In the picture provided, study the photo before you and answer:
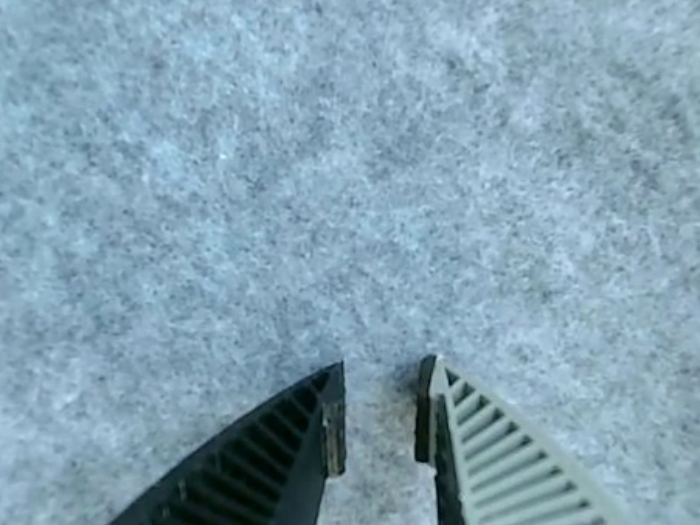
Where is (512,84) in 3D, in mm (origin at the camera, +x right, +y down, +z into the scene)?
(27, -29, 116)

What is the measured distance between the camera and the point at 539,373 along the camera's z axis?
122 mm

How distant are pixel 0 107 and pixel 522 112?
8.3 cm

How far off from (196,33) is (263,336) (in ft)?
0.16

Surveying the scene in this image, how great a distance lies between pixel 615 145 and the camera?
0.12 metres

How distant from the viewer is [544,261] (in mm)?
119

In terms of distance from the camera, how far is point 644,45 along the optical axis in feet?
0.38

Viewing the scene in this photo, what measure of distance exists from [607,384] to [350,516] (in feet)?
0.17

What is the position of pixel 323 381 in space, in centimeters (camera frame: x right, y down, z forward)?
(-0.4, 2.0, 11.5)

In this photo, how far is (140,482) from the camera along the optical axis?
120 mm

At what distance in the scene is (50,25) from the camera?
0.362 feet

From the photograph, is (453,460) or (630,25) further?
(630,25)

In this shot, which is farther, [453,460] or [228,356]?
[228,356]

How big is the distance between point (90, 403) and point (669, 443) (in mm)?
102

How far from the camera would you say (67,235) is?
114 millimetres

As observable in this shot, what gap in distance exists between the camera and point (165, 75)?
0.11 meters

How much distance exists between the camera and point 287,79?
113mm

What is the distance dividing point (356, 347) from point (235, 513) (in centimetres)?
3.7

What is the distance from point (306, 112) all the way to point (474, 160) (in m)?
0.03

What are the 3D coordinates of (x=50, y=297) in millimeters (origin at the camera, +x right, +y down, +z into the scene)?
(-48, 6, 115)
